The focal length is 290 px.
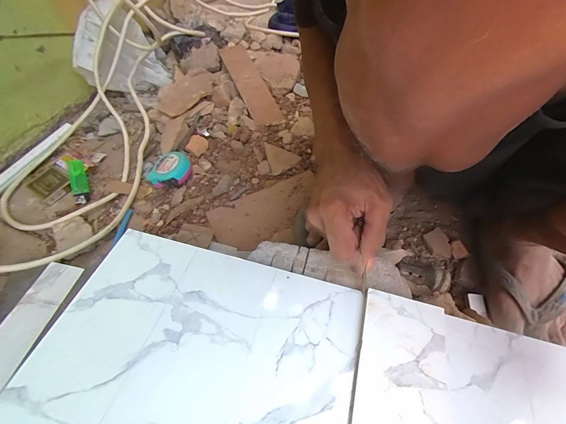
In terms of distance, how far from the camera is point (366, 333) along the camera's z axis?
0.251 meters

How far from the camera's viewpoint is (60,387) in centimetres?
23.4

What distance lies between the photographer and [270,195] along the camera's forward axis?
0.491 metres

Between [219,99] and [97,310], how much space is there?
0.467 metres

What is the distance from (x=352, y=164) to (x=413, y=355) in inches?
6.93

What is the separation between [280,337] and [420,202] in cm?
34.5

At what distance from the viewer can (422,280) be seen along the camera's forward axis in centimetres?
37.6

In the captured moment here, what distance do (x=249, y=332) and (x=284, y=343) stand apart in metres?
0.033

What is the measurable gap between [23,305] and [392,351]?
1.342 ft

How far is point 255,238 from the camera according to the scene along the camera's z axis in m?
0.440

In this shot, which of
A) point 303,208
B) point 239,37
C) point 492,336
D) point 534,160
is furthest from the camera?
point 239,37

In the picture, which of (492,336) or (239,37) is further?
(239,37)

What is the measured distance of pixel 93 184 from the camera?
51.6cm

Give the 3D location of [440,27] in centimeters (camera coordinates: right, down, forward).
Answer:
(4.7, -5.5, 8.6)

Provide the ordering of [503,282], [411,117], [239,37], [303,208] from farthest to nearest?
[239,37] > [303,208] > [503,282] > [411,117]

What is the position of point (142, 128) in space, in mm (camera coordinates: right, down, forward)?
(-305, -180, 620)

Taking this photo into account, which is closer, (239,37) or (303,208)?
(303,208)

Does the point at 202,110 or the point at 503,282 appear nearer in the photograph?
the point at 503,282

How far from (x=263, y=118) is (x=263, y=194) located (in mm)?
195

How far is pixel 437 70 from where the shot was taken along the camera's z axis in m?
0.095

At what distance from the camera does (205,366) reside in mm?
245

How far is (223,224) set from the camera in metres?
0.456

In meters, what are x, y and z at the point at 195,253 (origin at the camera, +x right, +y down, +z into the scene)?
(-0.096, 0.045, 0.313)
